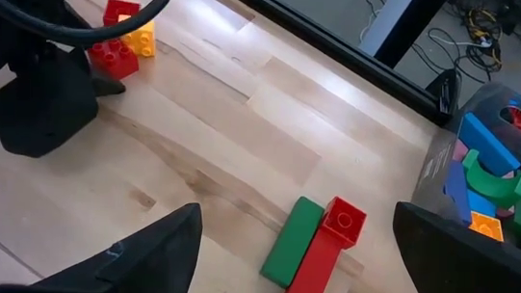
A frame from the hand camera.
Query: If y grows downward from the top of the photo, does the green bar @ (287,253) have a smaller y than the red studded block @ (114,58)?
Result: no
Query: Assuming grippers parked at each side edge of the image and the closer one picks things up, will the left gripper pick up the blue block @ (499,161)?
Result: no
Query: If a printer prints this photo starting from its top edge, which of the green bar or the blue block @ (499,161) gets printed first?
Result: the blue block
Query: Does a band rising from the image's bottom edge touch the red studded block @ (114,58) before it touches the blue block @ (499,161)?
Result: no
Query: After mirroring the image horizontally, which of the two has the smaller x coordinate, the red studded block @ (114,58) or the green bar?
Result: the green bar
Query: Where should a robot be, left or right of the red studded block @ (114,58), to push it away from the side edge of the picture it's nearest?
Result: left
